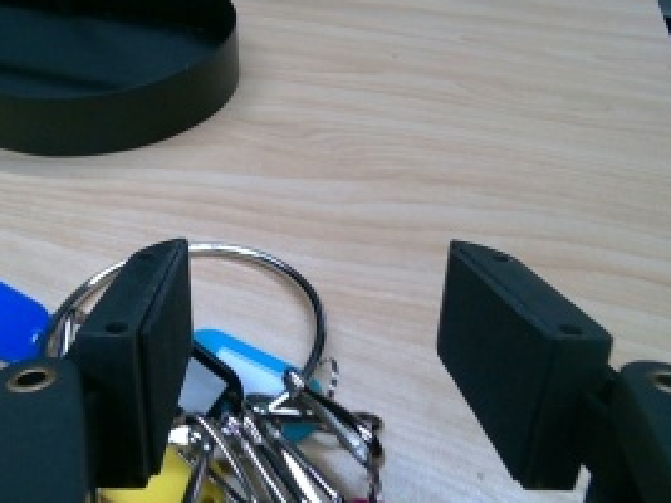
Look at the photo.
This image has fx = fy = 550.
Report the depth value at the spot at [245, 431]. [cm] Format: JSON
=> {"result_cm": 13.5}
Does the camera see the spot at [265, 204] at a greater distance than the spot at [116, 350]? Format: JSON
=> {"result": true}
The spot at [272, 451] and the spot at [79, 157]: which of them is farther from the lens? Format: JSON
=> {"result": "spot at [79, 157]"}
Are the camera and the spot at [423, 343] separated by more than 40 cm? Format: JSON
=> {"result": false}
How far does the spot at [355, 481] lie from the point of view of this shot in cm? Format: JSON
=> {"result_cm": 14.2}
